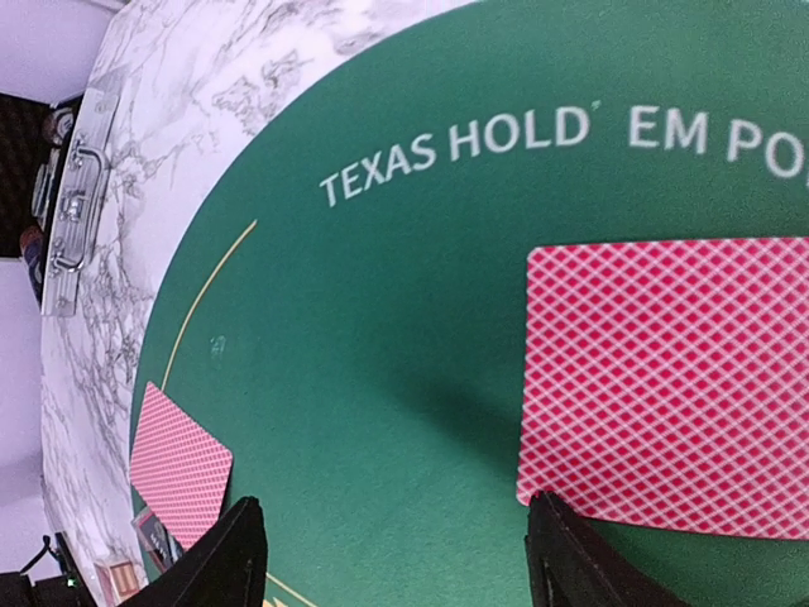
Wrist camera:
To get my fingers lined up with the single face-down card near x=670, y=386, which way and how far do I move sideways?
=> Right: 57 mm
